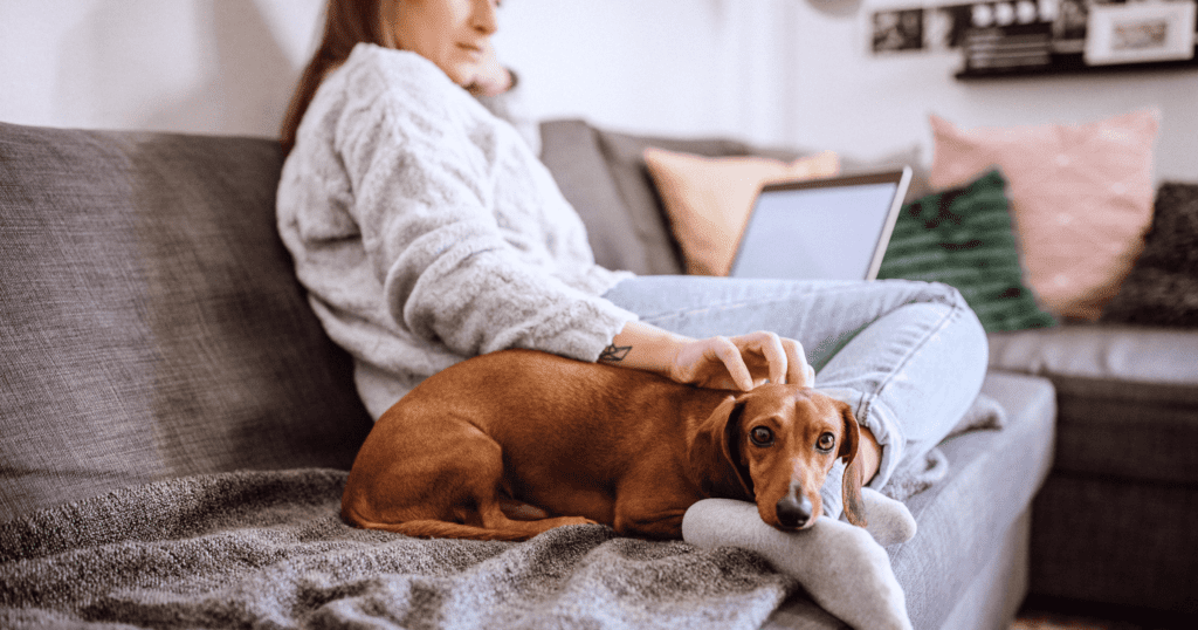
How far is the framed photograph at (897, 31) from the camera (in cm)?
341.8
